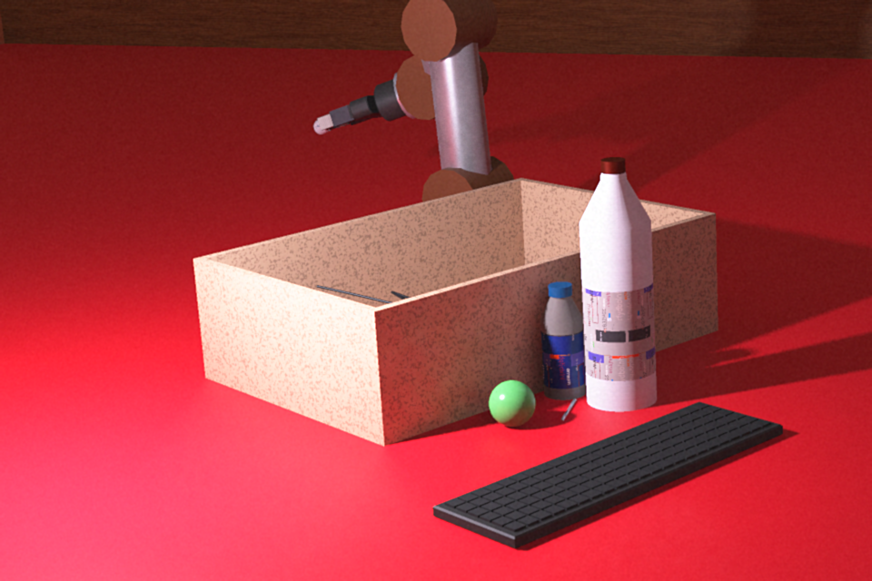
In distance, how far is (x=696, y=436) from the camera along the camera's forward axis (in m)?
2.07

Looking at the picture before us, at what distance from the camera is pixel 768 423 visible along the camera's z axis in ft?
6.86

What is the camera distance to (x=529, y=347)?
227.5cm

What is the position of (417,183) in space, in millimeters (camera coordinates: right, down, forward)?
(-37, -215, 3571)

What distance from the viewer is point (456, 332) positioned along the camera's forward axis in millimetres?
2191

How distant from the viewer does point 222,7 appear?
5.72m

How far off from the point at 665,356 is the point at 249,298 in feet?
1.86

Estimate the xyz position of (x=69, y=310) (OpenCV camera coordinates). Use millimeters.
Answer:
(-582, 32, 2822)

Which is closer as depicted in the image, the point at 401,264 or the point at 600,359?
the point at 600,359

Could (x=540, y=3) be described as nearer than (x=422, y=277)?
No

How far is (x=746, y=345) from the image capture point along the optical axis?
7.986 ft

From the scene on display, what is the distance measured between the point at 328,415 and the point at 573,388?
0.31 metres

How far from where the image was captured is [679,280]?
8.000 feet

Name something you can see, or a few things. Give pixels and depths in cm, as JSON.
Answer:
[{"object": "bottle", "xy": [562, 345], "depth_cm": 224.6}, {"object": "ball", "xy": [511, 403], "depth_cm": 215.2}]

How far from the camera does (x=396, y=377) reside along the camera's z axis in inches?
84.28

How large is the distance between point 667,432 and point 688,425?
34 millimetres

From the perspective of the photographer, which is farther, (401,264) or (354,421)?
(401,264)

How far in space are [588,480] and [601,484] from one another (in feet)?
0.06
